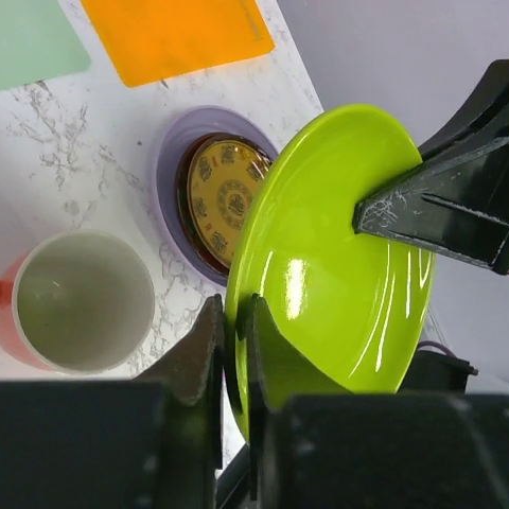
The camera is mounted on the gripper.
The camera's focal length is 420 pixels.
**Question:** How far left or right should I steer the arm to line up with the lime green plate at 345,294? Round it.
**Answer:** From here, 2 inches to the right.

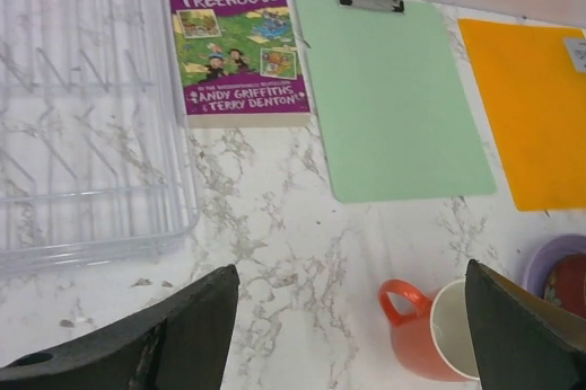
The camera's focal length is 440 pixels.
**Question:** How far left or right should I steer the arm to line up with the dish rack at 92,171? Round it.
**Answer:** From here, 9 inches to the left.

